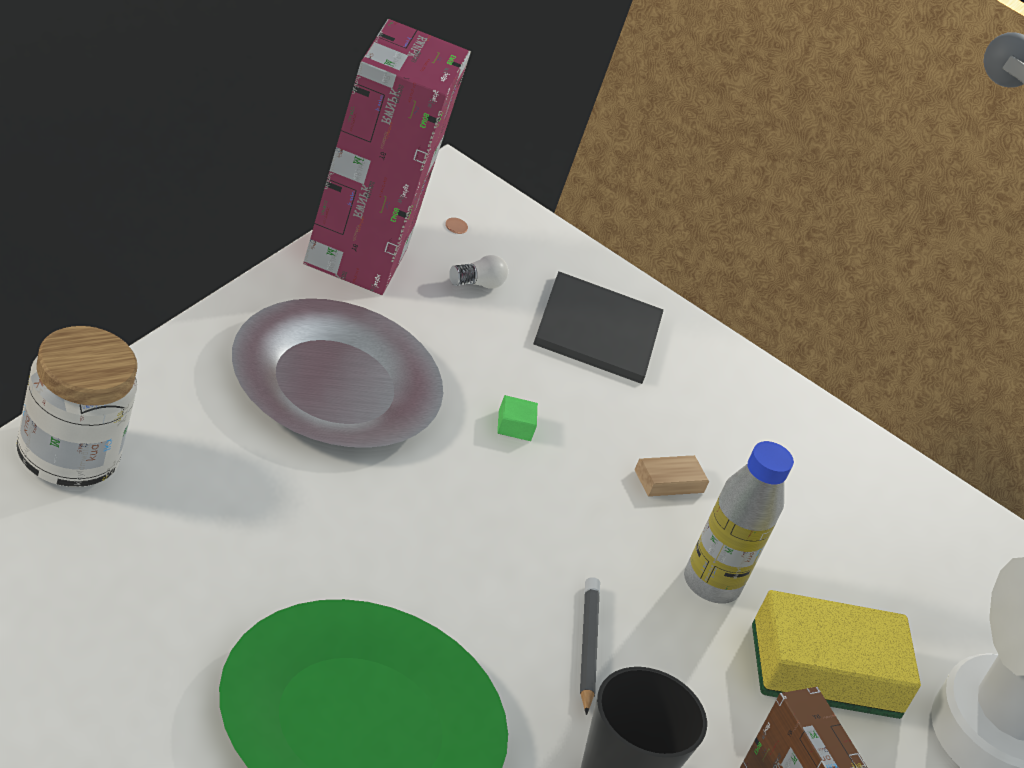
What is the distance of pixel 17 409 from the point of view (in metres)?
2.797

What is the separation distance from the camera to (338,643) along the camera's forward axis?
5.183ft

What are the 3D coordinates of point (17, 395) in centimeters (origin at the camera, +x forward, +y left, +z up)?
(281.4, 58.9, -1.4)

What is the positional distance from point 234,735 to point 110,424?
0.240 meters

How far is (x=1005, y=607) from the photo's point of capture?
1.619m

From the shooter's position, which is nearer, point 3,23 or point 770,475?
point 770,475

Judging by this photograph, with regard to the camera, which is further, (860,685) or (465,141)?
(465,141)

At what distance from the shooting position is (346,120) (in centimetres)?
178.3

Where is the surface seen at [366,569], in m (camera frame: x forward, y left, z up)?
(1.649, 0.102, -0.130)

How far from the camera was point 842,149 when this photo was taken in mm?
2217

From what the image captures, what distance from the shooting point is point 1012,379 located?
2224mm

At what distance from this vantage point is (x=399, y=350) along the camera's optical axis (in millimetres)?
1813

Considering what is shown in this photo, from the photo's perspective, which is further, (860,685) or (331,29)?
(331,29)

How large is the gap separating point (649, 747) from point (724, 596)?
18.2 centimetres

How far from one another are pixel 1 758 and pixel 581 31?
2.489 m

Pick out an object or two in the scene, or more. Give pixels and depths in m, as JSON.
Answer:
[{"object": "block", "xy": [517, 418], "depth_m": 1.783}, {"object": "jar", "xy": [77, 406], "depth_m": 1.575}]

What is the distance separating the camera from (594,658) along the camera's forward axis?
1.632 metres

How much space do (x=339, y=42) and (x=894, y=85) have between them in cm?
154.3
